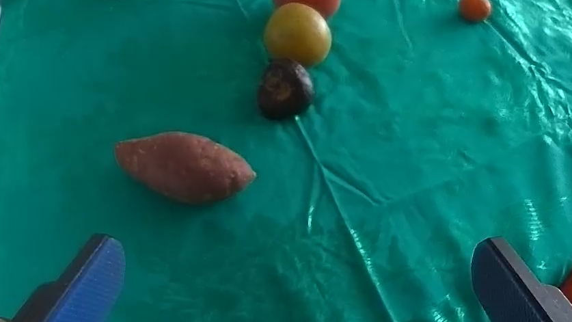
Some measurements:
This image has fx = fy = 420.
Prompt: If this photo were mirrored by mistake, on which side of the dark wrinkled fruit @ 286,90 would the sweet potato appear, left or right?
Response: right

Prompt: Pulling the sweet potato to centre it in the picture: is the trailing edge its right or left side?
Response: left

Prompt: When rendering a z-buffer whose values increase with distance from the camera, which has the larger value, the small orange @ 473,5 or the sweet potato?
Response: the small orange

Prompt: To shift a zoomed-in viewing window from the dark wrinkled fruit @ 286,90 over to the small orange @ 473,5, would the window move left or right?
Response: right

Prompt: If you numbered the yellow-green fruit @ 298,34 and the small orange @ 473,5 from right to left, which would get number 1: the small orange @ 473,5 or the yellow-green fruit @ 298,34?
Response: the small orange

